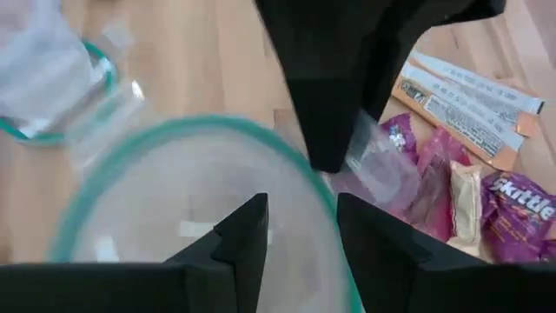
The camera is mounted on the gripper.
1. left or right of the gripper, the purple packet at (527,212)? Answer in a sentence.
The lateral correction needed for the purple packet at (527,212) is to the right.
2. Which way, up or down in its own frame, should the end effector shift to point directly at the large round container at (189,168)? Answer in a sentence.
In gripper coordinates, pointing straight at the large round container at (189,168) requires the gripper to move down.
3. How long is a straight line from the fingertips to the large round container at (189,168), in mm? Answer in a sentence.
The large round container at (189,168) sits 174mm from the gripper's fingertips.
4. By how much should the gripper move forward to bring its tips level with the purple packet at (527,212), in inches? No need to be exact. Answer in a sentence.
The remaining forward travel before the fingers are even with the purple packet at (527,212) is 5in.
